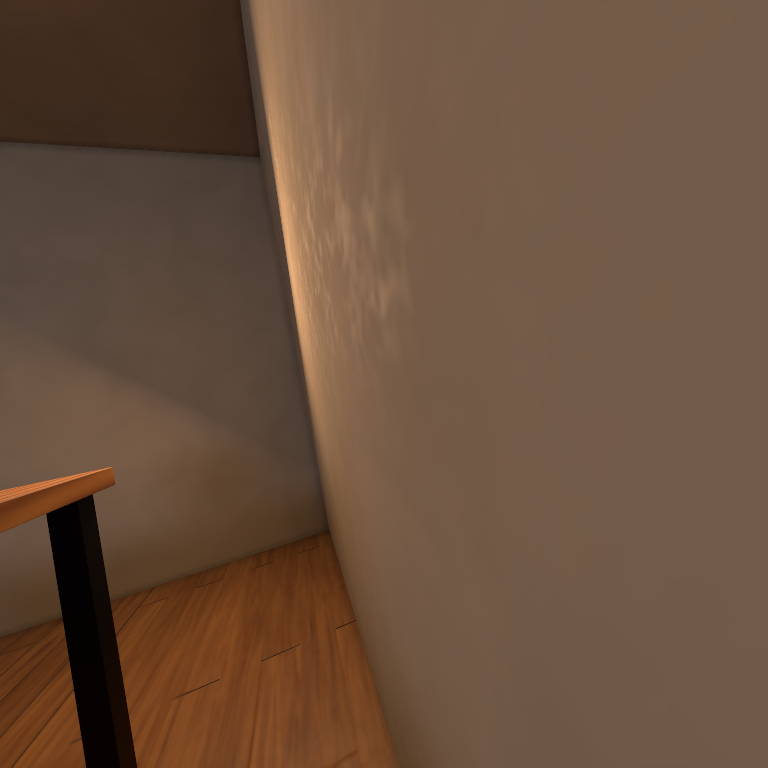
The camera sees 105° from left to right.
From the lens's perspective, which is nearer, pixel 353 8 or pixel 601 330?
pixel 601 330

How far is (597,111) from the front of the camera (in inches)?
2.95

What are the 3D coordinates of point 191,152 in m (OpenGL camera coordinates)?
(-1.239, 1.490, -1.884)

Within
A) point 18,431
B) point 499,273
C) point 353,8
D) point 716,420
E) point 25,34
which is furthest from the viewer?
point 18,431

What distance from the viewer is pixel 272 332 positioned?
194.2 cm

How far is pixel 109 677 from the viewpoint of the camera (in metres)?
0.702

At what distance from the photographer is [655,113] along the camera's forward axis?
6.5cm

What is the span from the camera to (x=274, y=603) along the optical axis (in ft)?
4.270

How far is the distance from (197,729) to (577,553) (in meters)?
1.301

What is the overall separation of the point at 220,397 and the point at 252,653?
1.292 metres

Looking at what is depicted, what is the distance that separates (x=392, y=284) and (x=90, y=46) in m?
2.210

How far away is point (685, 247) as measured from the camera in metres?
0.064

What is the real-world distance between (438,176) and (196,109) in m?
2.331

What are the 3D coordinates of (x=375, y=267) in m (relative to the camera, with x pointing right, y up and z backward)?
(-0.007, 0.099, -0.249)

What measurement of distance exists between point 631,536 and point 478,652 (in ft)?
0.555

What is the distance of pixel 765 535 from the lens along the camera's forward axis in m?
0.060

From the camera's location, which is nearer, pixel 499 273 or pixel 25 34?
pixel 499 273

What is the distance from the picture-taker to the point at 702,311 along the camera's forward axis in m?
0.063

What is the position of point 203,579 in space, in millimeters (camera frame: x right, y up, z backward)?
(-1002, -1085, -1624)

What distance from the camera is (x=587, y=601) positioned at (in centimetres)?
10.4

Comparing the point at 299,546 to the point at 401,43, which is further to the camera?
the point at 299,546

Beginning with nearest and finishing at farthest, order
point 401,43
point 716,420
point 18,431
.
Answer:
point 716,420, point 401,43, point 18,431

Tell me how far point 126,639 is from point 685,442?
198.6 cm
